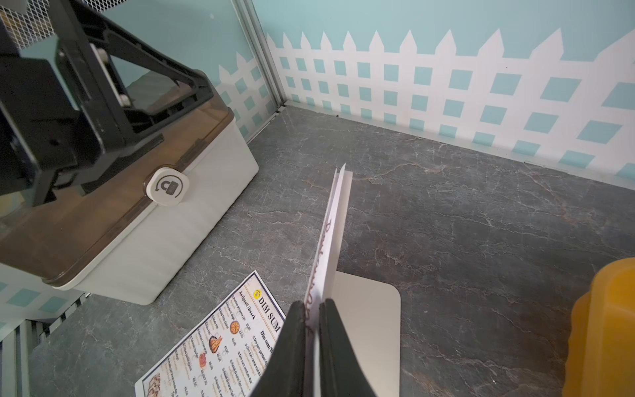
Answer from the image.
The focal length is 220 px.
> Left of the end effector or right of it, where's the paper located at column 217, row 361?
Left.
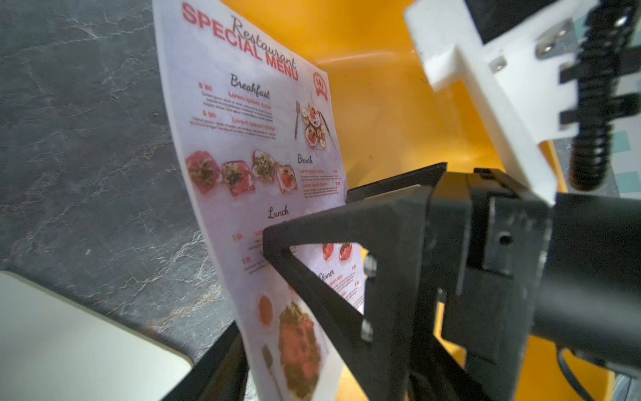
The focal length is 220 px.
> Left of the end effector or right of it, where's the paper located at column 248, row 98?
Left.
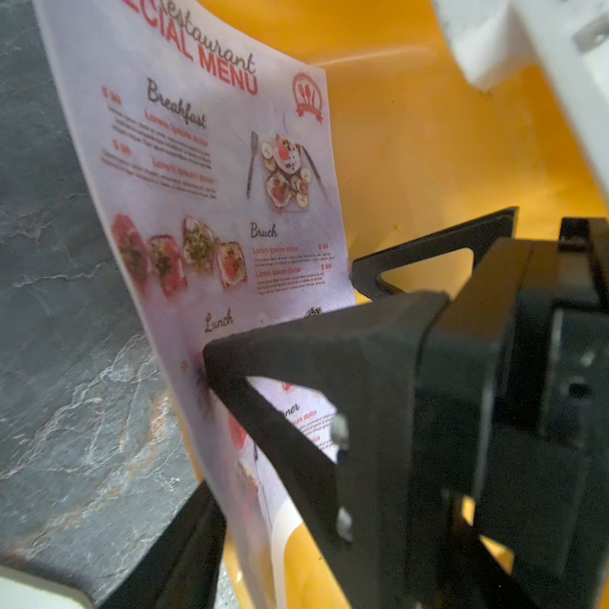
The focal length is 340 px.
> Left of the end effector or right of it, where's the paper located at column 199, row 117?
Left.
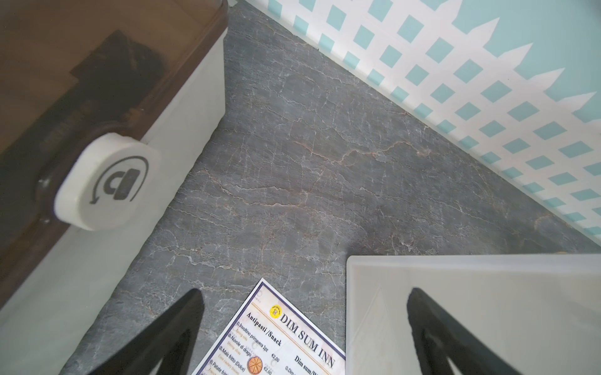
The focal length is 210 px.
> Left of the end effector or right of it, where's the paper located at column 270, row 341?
Left.
